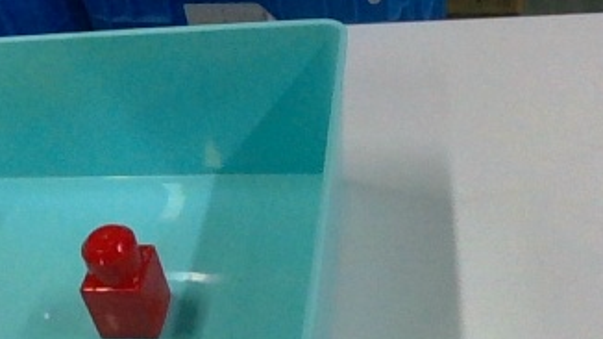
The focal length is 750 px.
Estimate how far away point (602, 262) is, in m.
0.370
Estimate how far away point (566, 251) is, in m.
0.377
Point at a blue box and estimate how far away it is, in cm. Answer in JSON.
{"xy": [191, 138], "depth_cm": 43.4}
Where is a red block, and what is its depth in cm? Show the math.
Position in the image: (126, 288)
Edges: (84, 281), (165, 281)
Size in the image = 165 - 84 = 81 px
Physical size ≈ 3.9 cm
Depth = focal length × physical size / size in the image = 750 × 3.9 / 81 = 36.1 cm
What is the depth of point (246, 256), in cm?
39.6
